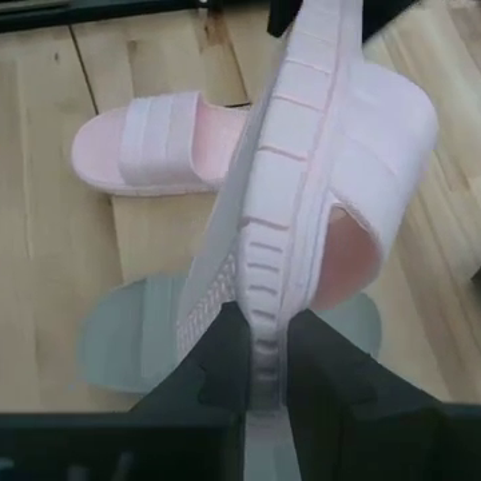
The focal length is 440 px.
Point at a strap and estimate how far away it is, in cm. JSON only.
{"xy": [155, 161], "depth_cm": 39.6}
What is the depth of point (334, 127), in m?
0.12
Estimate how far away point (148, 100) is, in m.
0.42
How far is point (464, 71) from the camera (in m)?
0.58
